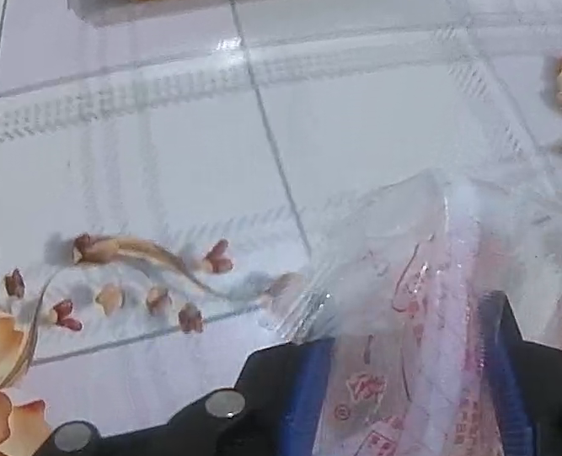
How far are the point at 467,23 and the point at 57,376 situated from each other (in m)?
0.210

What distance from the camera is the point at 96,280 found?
147 mm

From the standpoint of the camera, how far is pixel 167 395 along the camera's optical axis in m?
0.136

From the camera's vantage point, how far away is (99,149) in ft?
0.537

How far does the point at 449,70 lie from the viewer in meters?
0.192

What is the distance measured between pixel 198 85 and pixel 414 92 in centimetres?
8.0

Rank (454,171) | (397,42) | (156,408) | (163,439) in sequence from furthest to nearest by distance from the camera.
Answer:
(397,42), (454,171), (156,408), (163,439)

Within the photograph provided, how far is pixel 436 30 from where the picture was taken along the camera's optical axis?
201mm

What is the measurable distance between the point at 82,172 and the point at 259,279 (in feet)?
0.222

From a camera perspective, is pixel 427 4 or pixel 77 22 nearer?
pixel 77 22

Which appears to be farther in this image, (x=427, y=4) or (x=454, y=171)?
(x=427, y=4)

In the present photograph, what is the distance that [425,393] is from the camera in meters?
0.097

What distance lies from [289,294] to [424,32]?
12.6 cm

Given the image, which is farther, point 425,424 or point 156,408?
point 156,408

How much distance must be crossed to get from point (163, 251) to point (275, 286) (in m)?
0.035

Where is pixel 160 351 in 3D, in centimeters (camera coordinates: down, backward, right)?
(3.4, -14.0, -3.5)

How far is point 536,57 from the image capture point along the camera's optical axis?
0.202 meters

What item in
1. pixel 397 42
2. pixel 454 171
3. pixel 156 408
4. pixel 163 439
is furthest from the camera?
pixel 397 42

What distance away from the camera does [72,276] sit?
0.146 m

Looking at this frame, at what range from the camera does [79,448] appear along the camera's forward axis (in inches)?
2.94

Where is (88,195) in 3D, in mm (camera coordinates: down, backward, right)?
(-9, -157, -62)

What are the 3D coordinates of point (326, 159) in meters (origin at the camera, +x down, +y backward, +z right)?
(-0.023, -0.170, 0.015)

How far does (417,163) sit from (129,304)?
0.105 m
